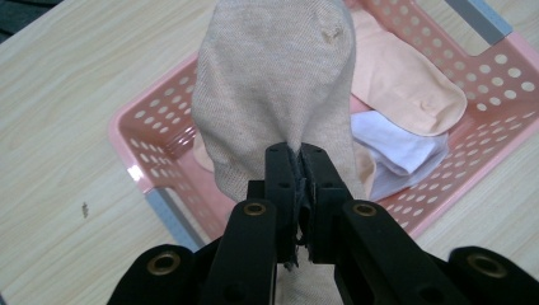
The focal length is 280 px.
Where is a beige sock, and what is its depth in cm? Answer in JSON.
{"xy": [277, 54], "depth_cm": 11.6}
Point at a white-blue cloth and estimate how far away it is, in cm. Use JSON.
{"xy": [408, 154], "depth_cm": 24.9}
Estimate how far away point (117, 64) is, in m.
0.306
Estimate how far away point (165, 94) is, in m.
0.226
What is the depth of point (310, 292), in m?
0.104
